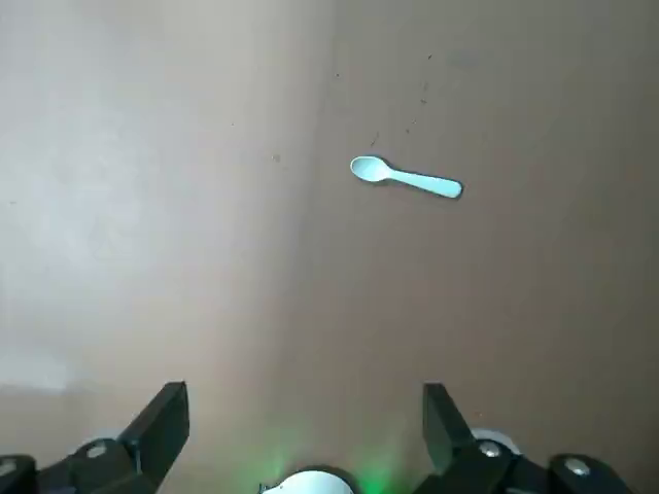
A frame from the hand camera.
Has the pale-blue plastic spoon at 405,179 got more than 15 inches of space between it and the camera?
yes
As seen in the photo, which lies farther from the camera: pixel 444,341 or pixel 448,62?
pixel 444,341
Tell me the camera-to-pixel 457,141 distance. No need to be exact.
21 inches
